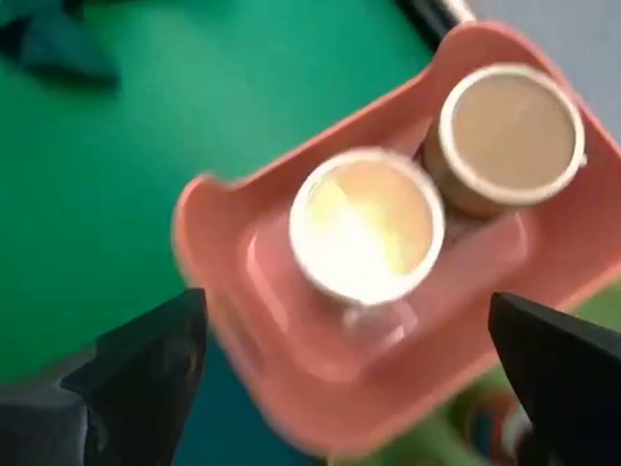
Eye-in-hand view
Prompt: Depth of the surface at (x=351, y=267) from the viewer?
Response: The camera is 15.5 cm from the surface at (x=351, y=267).

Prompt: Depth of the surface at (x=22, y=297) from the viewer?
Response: The camera is 26.5 cm from the surface at (x=22, y=297).

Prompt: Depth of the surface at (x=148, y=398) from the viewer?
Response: The camera is 7.3 cm from the surface at (x=148, y=398).

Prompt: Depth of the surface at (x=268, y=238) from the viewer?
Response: The camera is 26.9 cm from the surface at (x=268, y=238).

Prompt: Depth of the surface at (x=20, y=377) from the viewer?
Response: The camera is 25.4 cm from the surface at (x=20, y=377).

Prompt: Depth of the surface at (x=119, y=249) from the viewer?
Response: The camera is 27.2 cm from the surface at (x=119, y=249).

